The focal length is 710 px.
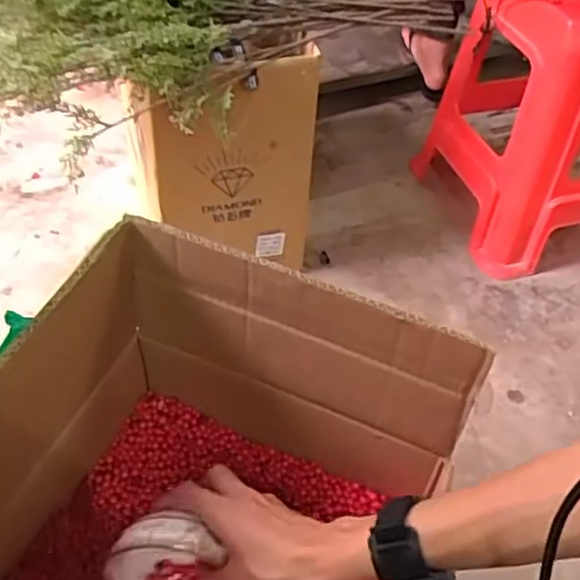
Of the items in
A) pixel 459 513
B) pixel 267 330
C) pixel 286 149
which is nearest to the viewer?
pixel 459 513

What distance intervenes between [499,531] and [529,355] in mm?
832

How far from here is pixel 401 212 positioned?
1.475 metres

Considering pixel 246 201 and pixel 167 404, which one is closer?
pixel 167 404

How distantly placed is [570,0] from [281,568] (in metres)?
1.030

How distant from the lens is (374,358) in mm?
562

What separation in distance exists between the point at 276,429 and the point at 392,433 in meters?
0.134

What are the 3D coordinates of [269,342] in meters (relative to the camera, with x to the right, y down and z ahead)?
(-0.017, 0.044, 0.607)

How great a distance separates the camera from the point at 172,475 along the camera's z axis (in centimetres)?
71.1

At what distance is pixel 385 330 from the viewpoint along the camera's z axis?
0.530 m

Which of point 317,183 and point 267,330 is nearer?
point 267,330

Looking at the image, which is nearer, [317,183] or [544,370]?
[544,370]

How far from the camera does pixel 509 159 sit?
4.221 ft

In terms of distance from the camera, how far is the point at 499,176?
1.315 m

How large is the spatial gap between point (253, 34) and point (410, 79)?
38.48 inches

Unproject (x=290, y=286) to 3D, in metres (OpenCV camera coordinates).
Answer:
(0.001, -0.003, 0.540)

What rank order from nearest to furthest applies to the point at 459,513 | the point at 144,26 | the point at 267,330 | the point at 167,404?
the point at 459,513, the point at 267,330, the point at 167,404, the point at 144,26

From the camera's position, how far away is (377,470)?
68.9 cm

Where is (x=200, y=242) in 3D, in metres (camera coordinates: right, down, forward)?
(-0.069, -0.036, 0.549)

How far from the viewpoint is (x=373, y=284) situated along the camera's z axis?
135.8 cm

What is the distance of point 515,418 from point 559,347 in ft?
0.628

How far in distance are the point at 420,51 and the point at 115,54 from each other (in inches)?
37.07

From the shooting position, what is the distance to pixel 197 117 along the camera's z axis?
943 mm
